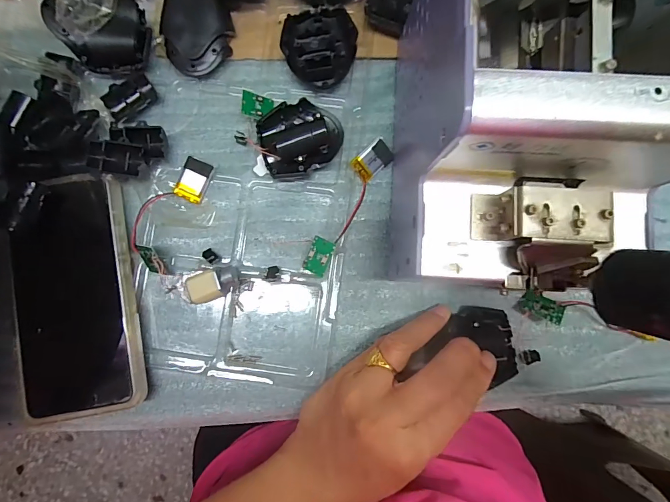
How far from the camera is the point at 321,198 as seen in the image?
286mm

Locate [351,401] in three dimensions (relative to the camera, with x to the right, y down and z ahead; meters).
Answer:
(0.009, 0.091, 0.230)

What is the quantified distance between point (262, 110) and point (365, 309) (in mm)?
166

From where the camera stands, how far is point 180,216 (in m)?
0.276

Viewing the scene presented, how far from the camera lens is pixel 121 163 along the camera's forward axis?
263 mm

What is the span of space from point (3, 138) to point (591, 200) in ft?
1.236

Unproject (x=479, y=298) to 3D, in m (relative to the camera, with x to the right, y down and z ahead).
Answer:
(0.105, 0.035, 0.287)

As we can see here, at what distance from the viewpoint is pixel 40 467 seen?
0.944 m

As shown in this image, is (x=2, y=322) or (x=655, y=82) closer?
(x=655, y=82)

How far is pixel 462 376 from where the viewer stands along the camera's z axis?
0.737ft

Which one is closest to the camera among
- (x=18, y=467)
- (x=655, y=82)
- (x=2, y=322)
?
(x=655, y=82)

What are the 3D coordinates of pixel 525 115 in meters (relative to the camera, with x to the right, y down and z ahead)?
(0.071, -0.051, 0.149)

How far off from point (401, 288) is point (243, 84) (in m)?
0.196

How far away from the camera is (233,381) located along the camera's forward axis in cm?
27.3

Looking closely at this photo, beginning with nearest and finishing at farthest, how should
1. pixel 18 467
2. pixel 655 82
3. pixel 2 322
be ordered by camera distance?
pixel 655 82, pixel 2 322, pixel 18 467

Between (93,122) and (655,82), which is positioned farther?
(93,122)

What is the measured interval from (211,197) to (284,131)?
0.073 metres

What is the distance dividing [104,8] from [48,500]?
121.5cm

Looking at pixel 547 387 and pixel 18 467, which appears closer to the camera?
pixel 547 387

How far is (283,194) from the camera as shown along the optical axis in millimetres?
285

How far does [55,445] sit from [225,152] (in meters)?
1.095

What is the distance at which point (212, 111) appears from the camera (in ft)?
0.953

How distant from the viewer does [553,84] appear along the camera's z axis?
149 mm
